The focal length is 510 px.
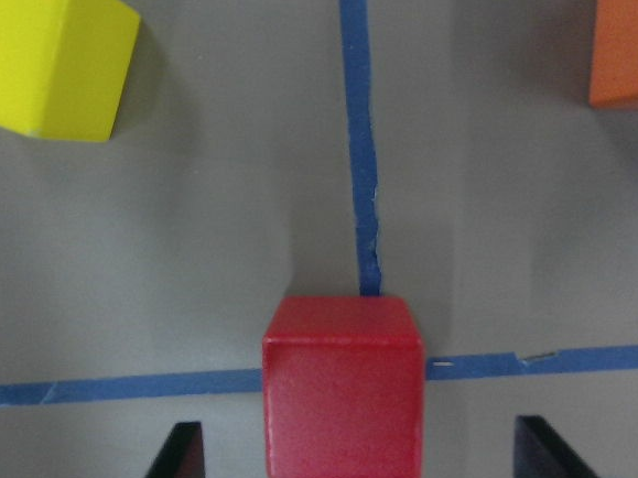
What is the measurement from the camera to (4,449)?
221 millimetres

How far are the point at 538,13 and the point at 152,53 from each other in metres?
0.139

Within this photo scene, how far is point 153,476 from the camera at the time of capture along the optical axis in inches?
4.53

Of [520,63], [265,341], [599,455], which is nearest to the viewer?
[265,341]

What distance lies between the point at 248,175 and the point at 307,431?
95 millimetres

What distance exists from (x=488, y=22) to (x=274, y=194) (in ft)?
0.323

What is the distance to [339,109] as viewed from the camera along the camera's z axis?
190mm

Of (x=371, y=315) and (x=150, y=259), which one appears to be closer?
(x=371, y=315)

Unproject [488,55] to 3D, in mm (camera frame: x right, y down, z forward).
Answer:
(61, -66, 184)

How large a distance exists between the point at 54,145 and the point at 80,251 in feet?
0.139

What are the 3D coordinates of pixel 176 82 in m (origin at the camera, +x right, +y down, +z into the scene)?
(-0.053, -0.059, 0.192)

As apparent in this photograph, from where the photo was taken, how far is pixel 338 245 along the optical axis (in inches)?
7.80

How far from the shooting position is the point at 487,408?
0.205 metres

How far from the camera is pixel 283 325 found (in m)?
0.167

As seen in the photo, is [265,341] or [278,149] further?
[278,149]

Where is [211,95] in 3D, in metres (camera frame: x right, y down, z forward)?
(-0.040, -0.054, 0.192)

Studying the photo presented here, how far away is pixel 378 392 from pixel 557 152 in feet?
0.358

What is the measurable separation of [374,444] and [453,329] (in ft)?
0.202

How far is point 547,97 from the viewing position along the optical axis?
185 mm

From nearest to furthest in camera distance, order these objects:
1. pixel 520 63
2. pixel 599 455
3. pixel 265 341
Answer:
pixel 265 341, pixel 520 63, pixel 599 455

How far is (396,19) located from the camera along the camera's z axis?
0.184m

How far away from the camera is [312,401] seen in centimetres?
15.9

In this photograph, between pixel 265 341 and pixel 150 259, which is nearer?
pixel 265 341
